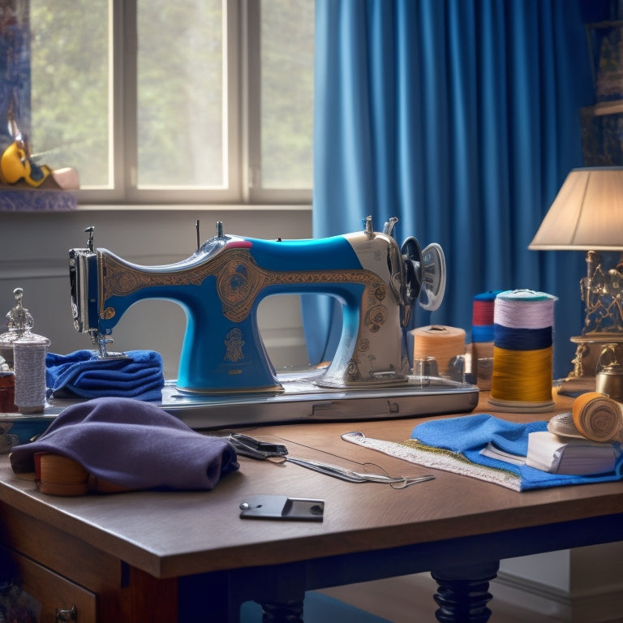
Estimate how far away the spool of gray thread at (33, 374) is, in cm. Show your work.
Opposite edges: (30, 334), (30, 414)
Actual size across the line of sight ≈ 9.7 cm
Size in the image = 414 - 334 = 80 px
Focal length ≈ 1900 px
Depth = focal length · actual size / size in the image = 1900 · 9.7 / 80 = 230.4 cm
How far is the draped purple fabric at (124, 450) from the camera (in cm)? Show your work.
Opposite edges: (35, 438), (236, 470)
Actual size across the line of sight ≈ 23.0 cm
Size in the image = √((236 - 35)² + (470 - 438)²) = 204 px
Depth = focal length · actual size / size in the image = 1900 · 23.0 / 204 = 214.2 cm
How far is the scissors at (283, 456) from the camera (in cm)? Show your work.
Opposite edges: (227, 438), (426, 481)
Actual size across the line of sight ≈ 24.1 cm
Size in the image = √((426 - 227)² + (481 - 438)²) = 204 px
Depth = focal length · actual size / size in the image = 1900 · 24.1 / 204 = 224.5 cm
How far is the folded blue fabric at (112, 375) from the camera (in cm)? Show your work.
Opposite edges: (45, 375), (163, 376)
Actual size across the line of sight ≈ 14.9 cm
Size in the image = √((163 - 45)² + (376 - 375)²) = 118 px
Depth = focal length · actual size / size in the image = 1900 · 14.9 / 118 = 239.9 cm
